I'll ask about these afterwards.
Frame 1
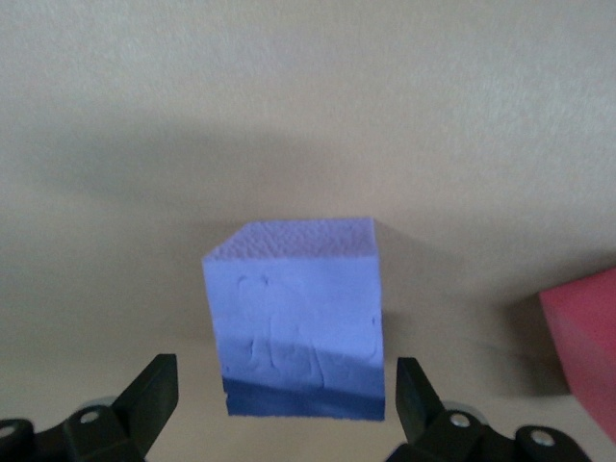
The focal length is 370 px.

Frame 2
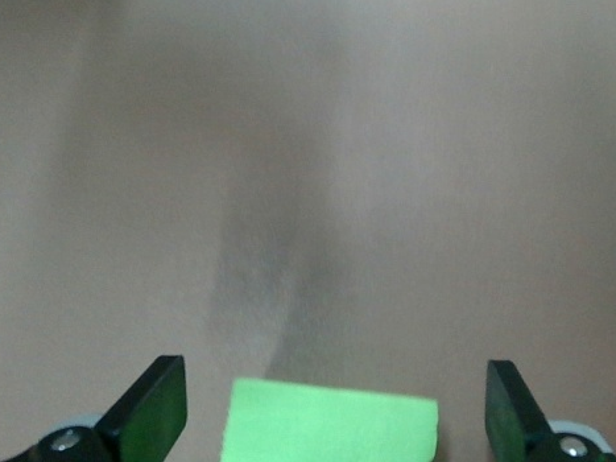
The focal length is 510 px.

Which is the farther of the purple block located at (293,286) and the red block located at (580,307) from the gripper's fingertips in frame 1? the red block
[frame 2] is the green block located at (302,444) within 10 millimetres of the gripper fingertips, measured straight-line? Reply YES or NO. NO
